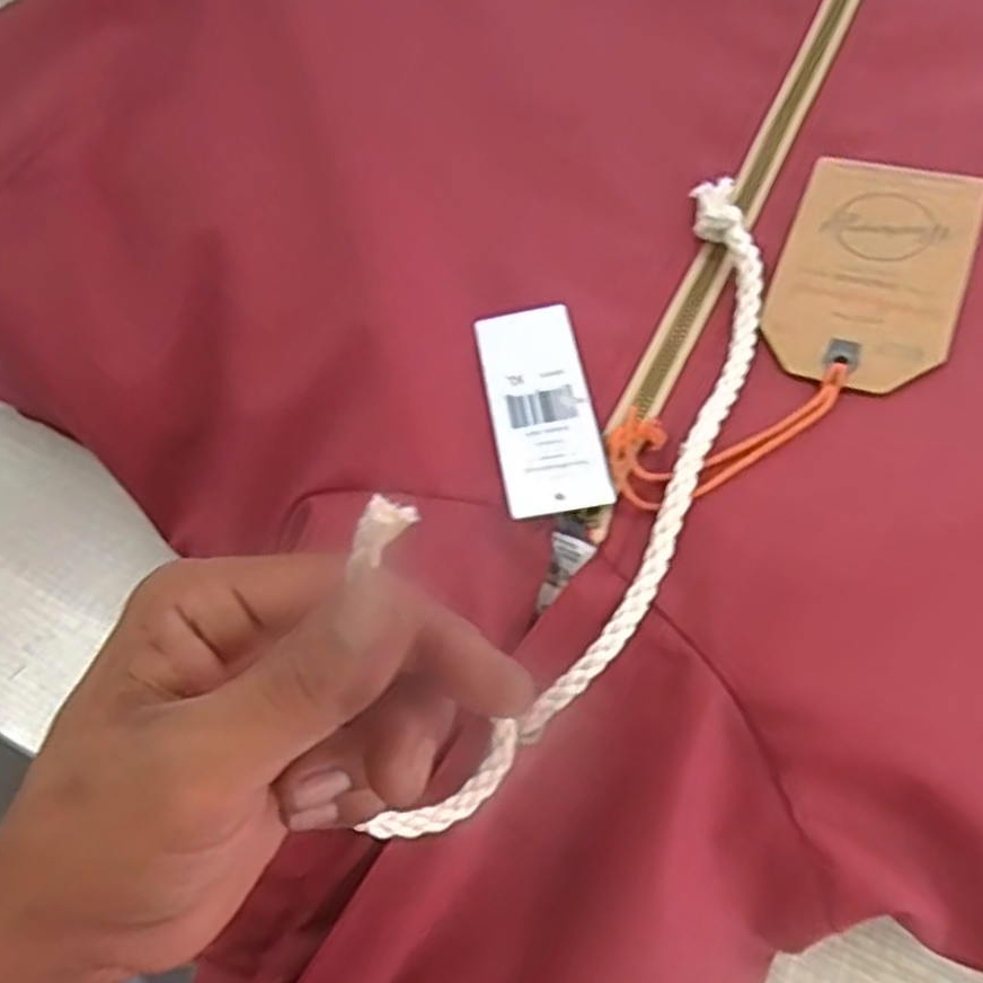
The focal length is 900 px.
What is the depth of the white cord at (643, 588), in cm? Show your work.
Opposite edges: (730, 180), (363, 832)
True size ≈ 21.2 cm
Apparent size = sqrt((730 - 363)^2 + (832 - 180)^2) = 748 px
Distance = focal length * true size / apparent size = 900 * 21.2 / 748 = 25.5 cm
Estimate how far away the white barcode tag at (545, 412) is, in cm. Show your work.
Opposite edges: (524, 310), (564, 513)
True size ≈ 6.9 cm
Apparent size = sqrt((564 - 524)^2 + (513 - 310)^2) = 207 px
Distance = focal length * true size / apparent size = 900 * 6.9 / 207 = 30.0 cm
